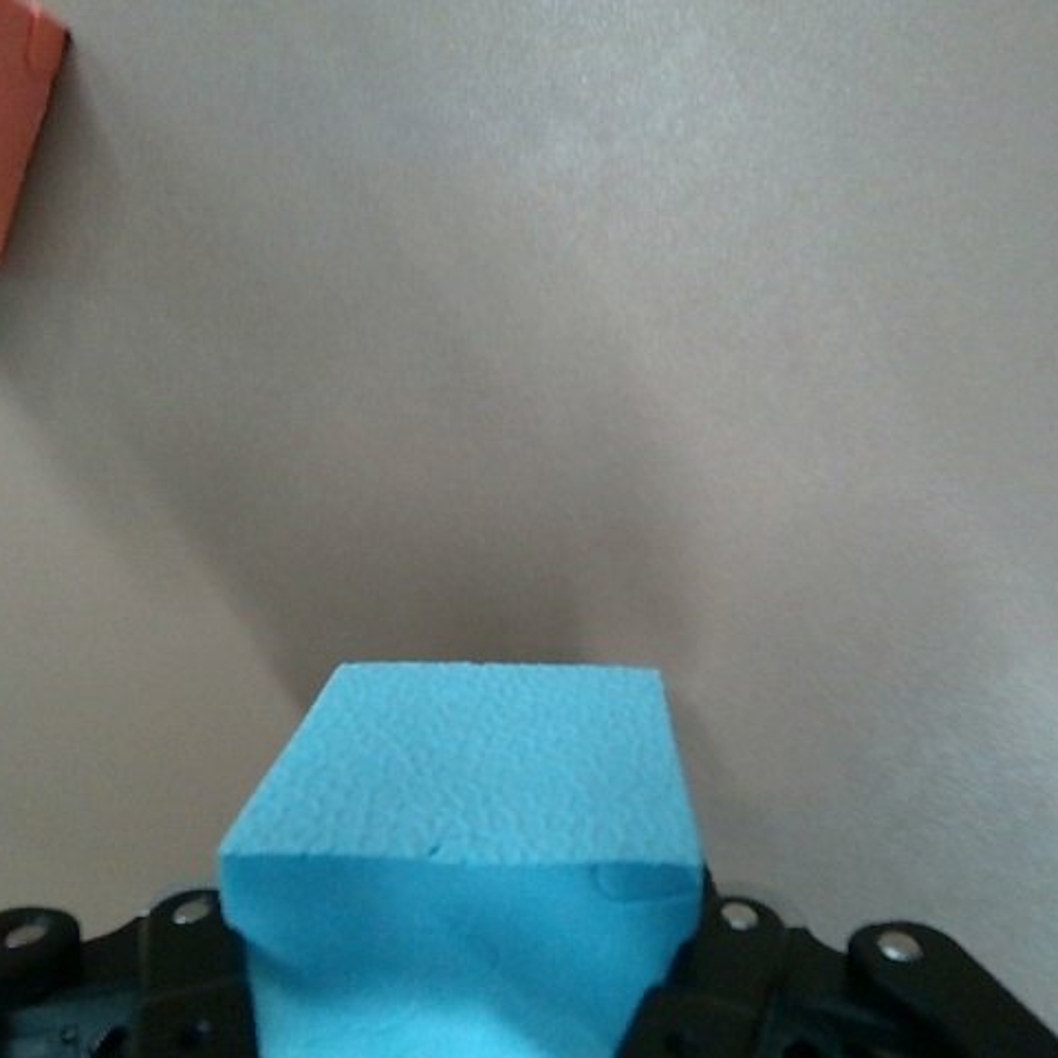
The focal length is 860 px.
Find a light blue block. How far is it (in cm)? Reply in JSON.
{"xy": [461, 869], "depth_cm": 10.2}
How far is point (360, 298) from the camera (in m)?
0.189
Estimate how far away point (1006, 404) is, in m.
0.170
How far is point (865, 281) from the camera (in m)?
0.170
